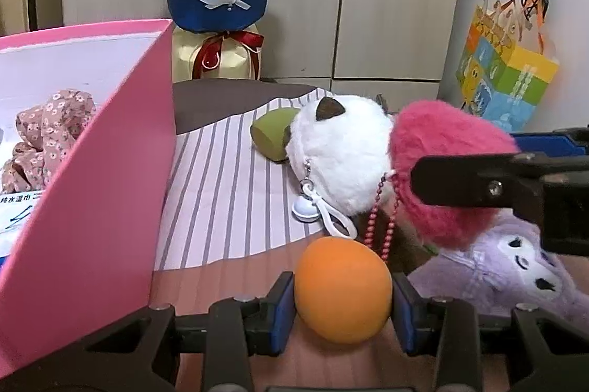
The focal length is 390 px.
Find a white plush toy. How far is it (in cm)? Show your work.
Position in the image: (339, 135)
Edges: (337, 210), (339, 95)
Span in pixels = √((339 − 337)² + (210 − 95)²) = 115 px
True span ≈ 7.7 cm
Depth = focal length × true span / span in pixels = 390 × 7.7 / 115 = 26.1 cm
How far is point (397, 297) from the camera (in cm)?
12.9
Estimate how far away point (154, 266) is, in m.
0.201
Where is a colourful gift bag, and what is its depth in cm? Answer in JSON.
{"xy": [505, 79], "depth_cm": 67.4}
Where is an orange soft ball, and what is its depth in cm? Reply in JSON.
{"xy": [342, 282], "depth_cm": 13.1}
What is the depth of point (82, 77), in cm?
26.4
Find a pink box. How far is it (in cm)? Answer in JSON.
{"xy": [78, 270], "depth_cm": 9.0}
